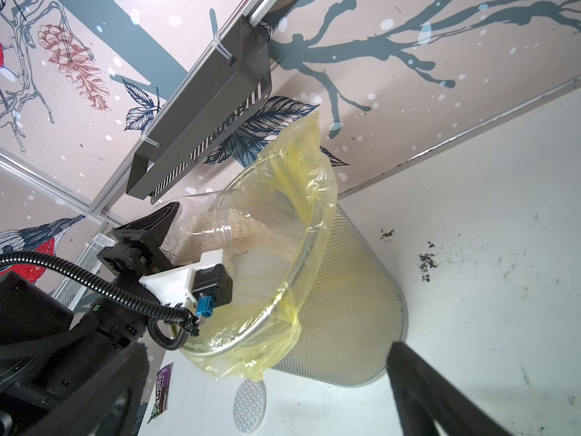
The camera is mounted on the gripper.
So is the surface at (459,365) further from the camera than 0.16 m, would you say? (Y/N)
Y
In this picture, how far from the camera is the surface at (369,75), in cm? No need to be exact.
Close to 48 cm.
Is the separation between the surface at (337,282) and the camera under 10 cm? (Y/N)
N
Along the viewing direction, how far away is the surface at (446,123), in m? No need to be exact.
It's about 0.53 m away.
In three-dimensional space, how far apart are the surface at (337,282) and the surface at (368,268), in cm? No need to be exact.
It comes to 7 cm.
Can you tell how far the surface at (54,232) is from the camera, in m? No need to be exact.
Depth: 0.71 m.
